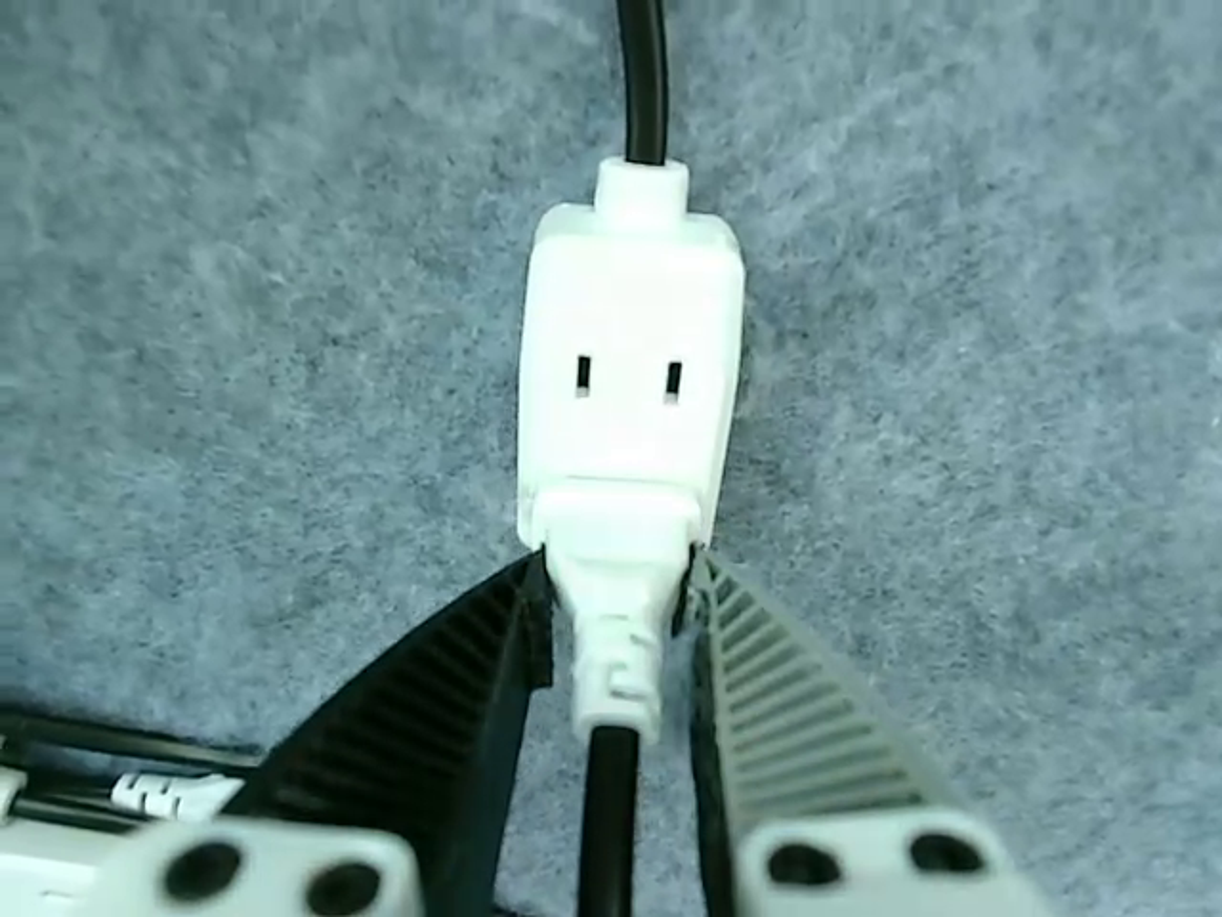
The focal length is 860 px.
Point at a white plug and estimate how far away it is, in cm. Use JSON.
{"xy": [634, 281], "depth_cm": 12.7}
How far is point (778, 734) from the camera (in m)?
0.091
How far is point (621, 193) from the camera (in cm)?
12.6
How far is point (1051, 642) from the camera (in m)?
0.193
